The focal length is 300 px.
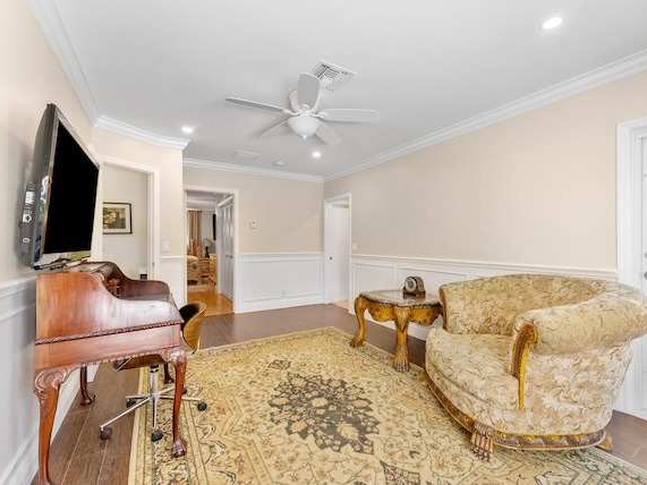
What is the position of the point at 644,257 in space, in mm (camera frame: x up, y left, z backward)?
(-111, -2315, -2085)

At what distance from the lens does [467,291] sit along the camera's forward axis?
2505mm

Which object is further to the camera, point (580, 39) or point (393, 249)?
point (393, 249)

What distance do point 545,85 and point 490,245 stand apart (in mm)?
1461

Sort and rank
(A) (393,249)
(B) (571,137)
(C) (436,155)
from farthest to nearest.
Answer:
(A) (393,249) > (C) (436,155) > (B) (571,137)

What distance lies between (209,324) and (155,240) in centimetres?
145

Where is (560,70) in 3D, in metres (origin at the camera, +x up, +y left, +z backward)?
(1.30, -1.80, -2.22)

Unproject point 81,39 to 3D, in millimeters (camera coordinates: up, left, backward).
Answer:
(1295, 1540, -1975)

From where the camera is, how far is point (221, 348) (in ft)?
11.2

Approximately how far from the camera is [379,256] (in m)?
4.52

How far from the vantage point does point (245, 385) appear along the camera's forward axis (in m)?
2.55

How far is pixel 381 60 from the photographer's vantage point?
84.1 inches

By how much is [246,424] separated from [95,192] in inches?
78.9

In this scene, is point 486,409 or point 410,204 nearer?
point 486,409

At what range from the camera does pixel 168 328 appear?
168 centimetres

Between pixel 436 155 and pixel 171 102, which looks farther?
pixel 436 155

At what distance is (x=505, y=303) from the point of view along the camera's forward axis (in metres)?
2.42

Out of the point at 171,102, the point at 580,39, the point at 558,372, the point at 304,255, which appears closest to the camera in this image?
the point at 558,372

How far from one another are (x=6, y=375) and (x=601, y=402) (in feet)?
9.92

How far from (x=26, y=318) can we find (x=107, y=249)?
330 cm

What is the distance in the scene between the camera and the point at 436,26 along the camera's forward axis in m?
1.80

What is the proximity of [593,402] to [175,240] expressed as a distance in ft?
13.8

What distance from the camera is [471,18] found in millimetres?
1726
